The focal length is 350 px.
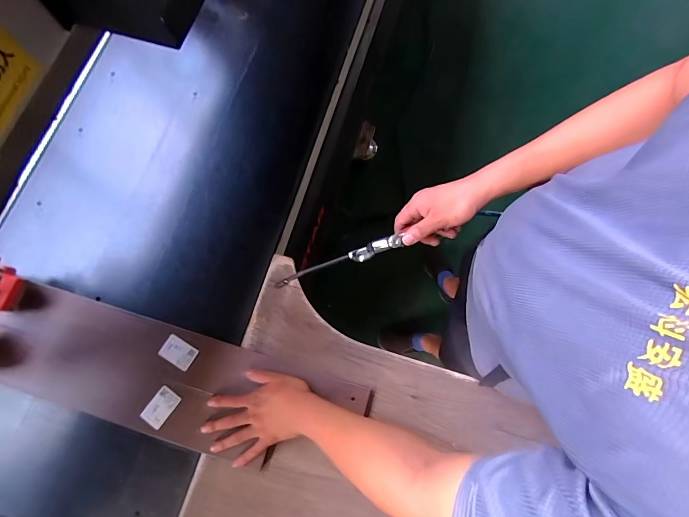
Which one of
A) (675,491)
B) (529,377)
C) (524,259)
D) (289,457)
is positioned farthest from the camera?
(289,457)

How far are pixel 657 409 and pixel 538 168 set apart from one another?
33.9cm

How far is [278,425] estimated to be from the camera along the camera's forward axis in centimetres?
56.6

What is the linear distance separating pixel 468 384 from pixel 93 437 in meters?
0.665

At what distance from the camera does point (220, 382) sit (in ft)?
2.004

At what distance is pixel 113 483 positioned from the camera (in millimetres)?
593

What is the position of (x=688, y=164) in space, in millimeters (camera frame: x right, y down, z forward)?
(238, -65, 242)

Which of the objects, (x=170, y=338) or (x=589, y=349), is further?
(x=170, y=338)

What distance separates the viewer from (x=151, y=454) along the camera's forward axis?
24.05 inches

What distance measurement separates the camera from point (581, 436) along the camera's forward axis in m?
0.218

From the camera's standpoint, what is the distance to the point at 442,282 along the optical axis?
1427mm

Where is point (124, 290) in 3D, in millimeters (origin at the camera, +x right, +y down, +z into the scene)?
(-419, 60, 666)

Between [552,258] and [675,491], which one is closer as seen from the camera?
[675,491]

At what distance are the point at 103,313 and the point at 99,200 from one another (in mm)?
247

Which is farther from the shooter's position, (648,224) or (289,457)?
(289,457)

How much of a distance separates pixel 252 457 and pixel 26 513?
384 millimetres

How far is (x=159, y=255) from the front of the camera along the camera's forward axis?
0.678 m

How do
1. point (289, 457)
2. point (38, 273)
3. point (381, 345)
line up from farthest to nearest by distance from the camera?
1. point (381, 345)
2. point (38, 273)
3. point (289, 457)

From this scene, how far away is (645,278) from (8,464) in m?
0.912

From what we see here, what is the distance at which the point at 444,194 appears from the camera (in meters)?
0.494

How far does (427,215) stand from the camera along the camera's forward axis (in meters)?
0.512

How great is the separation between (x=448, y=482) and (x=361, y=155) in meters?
1.308

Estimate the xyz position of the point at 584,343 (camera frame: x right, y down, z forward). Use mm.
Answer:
(169, 59, 247)
